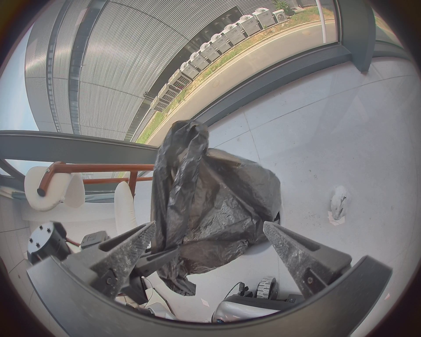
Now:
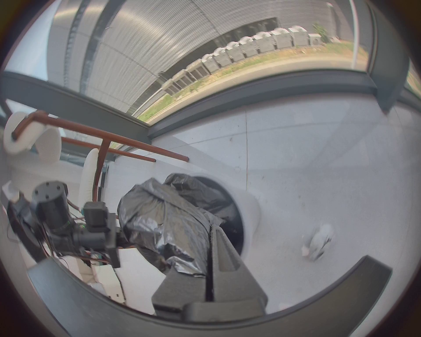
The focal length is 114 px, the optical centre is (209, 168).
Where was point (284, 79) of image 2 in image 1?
[268, 74]
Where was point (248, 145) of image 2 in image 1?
[255, 140]
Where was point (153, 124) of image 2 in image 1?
[160, 145]
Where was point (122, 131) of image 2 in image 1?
[135, 159]
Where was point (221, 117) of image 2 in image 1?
[223, 122]
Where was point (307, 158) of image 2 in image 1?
[307, 137]
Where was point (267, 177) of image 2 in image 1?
[279, 162]
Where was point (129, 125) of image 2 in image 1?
[139, 151]
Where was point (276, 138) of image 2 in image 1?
[276, 127]
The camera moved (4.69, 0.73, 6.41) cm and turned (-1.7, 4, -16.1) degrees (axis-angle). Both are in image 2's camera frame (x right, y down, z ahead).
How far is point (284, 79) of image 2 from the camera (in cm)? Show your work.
In image 1: (268, 74)
Lens distortion: too large to triangulate
Estimated depth ~ 33.5 cm
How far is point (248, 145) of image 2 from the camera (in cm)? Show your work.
In image 1: (255, 140)
Lens distortion: small
Without the rotation = (255, 140) rotated by (1.7, -4, 16.1) degrees = (253, 150)
Parallax in x = 253 - 248 = 5 px, too small to triangulate
Estimated depth ~ 43.2 cm
